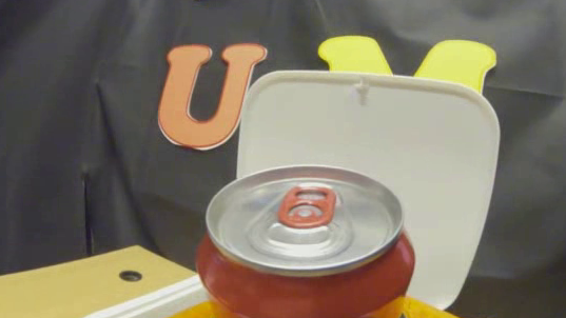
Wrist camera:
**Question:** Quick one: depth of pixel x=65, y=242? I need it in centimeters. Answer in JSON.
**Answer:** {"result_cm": 93.5}

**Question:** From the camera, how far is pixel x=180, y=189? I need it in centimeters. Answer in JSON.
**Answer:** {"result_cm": 83.7}

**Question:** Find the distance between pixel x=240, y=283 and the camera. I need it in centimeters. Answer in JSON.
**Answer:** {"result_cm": 8.3}

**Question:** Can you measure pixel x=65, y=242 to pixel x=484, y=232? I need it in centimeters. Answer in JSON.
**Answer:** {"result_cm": 119.2}

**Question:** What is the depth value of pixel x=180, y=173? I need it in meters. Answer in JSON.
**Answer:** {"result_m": 0.838}

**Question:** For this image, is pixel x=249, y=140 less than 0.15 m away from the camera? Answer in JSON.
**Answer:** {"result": false}

